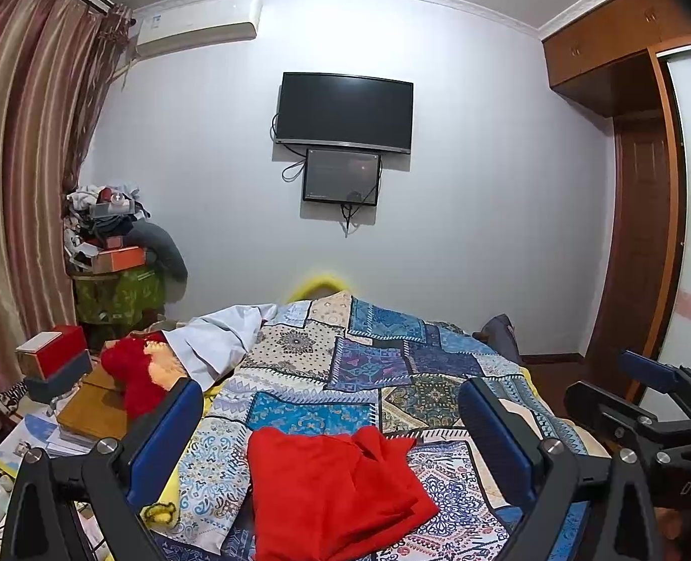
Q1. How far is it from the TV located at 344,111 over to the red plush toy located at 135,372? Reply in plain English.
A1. I get 1.56m.

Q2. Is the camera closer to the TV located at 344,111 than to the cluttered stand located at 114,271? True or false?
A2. false

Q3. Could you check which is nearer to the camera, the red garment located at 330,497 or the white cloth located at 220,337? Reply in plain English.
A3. The red garment, by the look of it.

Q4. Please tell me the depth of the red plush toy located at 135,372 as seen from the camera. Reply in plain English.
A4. The depth is 0.54m.

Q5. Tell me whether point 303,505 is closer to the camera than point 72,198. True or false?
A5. true

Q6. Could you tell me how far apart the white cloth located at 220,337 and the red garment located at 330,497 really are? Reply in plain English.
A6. Just about 0.58m.

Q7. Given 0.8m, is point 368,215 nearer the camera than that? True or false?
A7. false

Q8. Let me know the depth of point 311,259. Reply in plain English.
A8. It's about 1.77m away.

